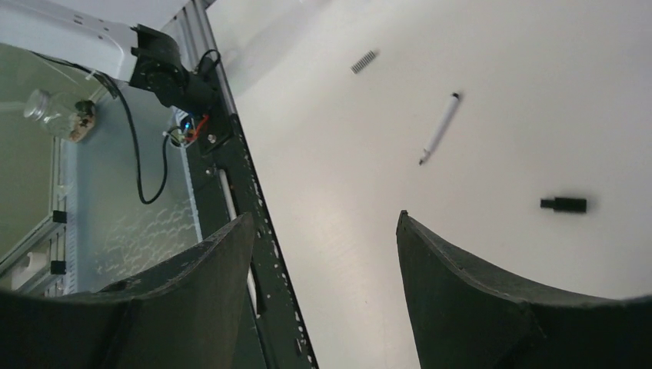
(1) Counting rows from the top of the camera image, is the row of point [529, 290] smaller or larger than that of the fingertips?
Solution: Larger
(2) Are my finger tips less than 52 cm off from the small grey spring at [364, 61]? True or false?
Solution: True
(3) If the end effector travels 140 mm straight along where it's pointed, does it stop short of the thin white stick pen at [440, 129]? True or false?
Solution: True
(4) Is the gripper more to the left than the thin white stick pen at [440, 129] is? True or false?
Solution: True
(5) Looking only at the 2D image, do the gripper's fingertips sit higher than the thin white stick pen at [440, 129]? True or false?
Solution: False
